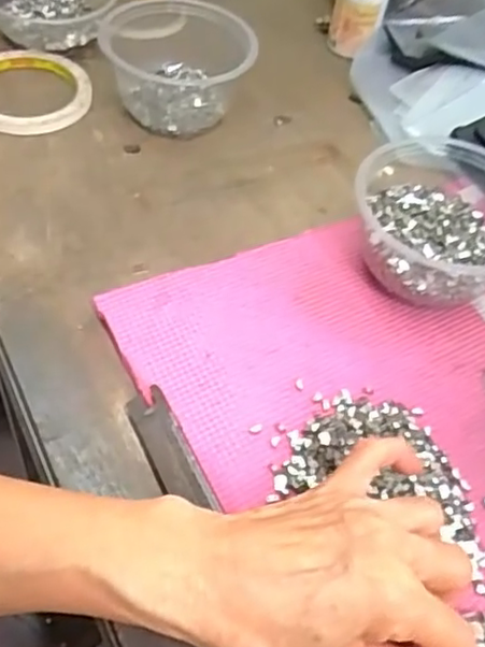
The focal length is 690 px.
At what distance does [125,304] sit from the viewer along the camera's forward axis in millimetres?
413

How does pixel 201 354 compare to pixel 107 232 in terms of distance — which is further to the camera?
pixel 107 232

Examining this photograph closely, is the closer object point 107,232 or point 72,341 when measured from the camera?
point 72,341

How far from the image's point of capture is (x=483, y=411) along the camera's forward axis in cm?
40.3

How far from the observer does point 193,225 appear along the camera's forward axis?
475mm

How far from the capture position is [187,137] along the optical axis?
1.736 feet

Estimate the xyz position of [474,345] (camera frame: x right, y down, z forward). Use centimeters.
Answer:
(14.4, 1.4, 43.0)

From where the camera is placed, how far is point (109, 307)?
1.345ft

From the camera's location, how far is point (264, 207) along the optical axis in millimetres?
504

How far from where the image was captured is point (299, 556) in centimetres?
26.8

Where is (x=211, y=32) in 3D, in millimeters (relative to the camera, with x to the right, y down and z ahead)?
(-25, -230, 543)

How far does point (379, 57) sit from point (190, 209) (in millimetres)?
258

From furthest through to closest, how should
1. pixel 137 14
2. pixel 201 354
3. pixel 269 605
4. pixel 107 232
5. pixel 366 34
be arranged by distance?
1. pixel 366 34
2. pixel 137 14
3. pixel 107 232
4. pixel 201 354
5. pixel 269 605

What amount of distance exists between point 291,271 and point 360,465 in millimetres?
169

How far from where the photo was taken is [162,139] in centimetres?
52.5

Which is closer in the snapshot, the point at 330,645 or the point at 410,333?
the point at 330,645

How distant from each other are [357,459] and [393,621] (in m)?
0.074

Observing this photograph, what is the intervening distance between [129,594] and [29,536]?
48mm

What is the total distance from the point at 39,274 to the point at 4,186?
87mm

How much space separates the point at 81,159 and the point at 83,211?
58 mm

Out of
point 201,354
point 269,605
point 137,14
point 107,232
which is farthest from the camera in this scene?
point 137,14

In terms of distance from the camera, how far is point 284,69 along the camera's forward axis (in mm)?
620

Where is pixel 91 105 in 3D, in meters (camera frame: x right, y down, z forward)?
(-0.119, -0.172, 0.542)
